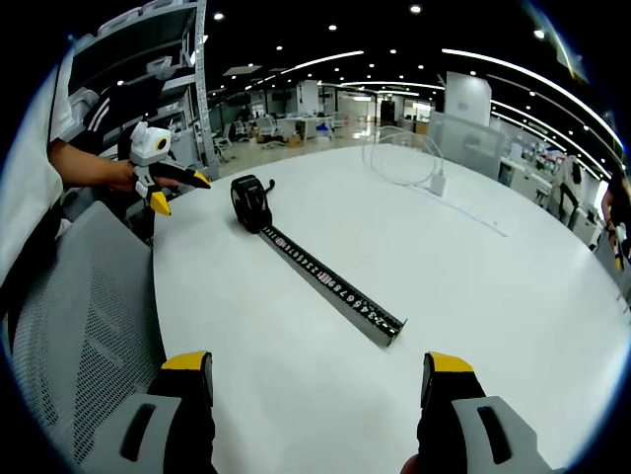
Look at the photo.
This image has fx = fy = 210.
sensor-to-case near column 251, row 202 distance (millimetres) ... 303
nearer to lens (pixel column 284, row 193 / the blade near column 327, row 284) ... blade near column 327, row 284
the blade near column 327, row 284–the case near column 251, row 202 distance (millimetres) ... 175
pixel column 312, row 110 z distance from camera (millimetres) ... 4703
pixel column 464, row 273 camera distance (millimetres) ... 240
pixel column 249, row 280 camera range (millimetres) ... 246
